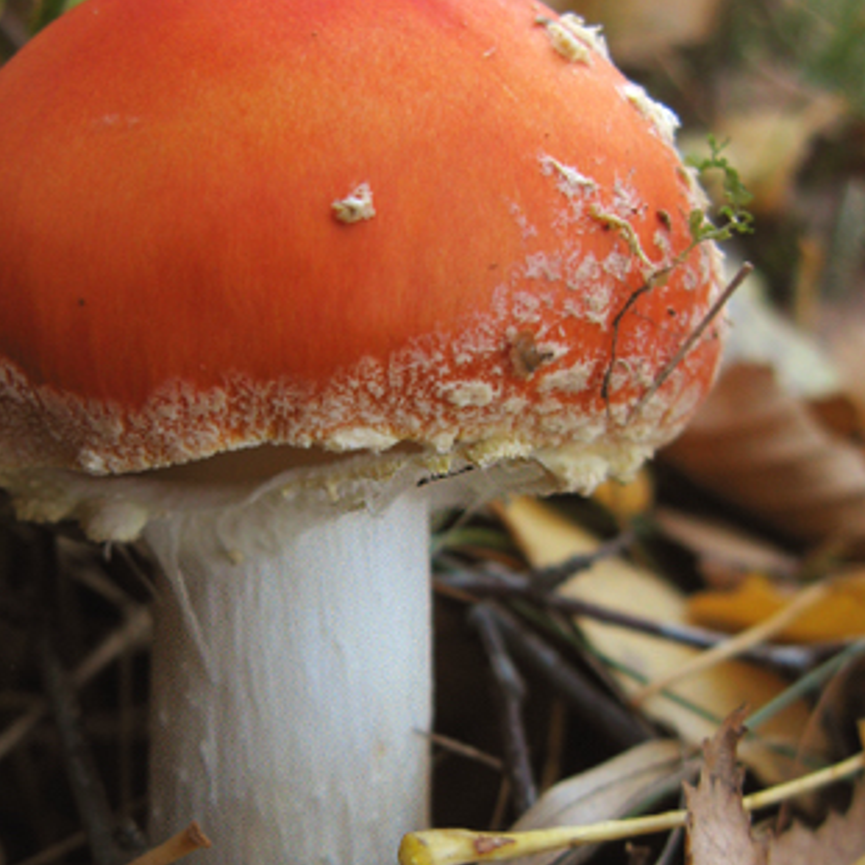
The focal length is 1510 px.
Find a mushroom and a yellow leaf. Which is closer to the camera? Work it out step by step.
Mushroom: at (296, 365), depth ≈ 12.3 cm
Yellow leaf: at (643, 649), depth ≈ 19.8 cm
Comparison: 12.3 < 19.8
Closer to the camera: mushroom
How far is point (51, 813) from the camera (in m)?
0.204
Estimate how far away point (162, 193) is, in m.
0.123
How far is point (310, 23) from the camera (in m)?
0.132
